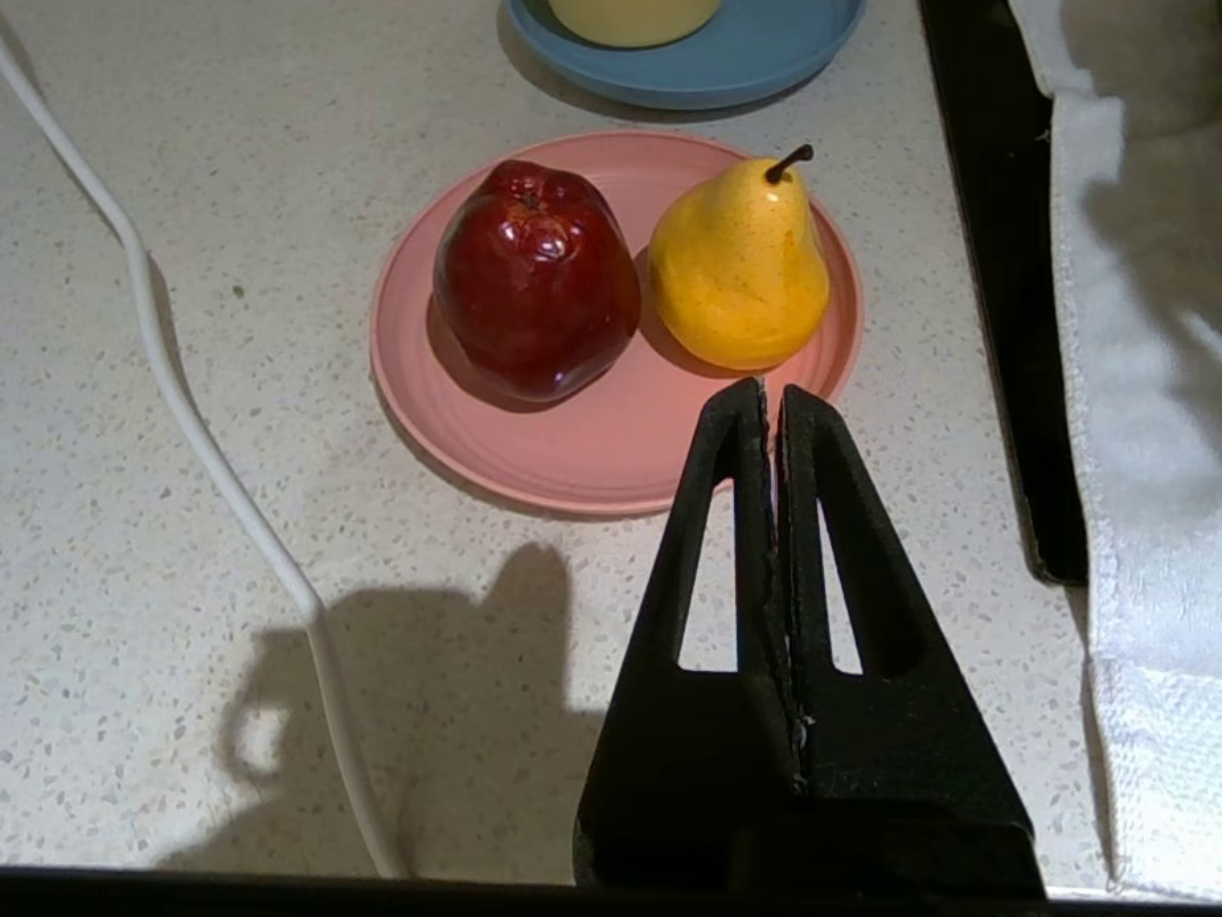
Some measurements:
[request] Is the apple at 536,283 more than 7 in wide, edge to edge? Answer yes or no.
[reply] no
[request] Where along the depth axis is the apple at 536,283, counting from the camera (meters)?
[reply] I'd say 0.279 m.
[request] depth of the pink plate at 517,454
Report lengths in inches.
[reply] The camera is 12.7 in from the pink plate at 517,454.
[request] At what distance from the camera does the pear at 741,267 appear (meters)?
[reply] I'd say 0.296 m.
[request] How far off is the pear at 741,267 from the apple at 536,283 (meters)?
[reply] It comes to 0.070 m.
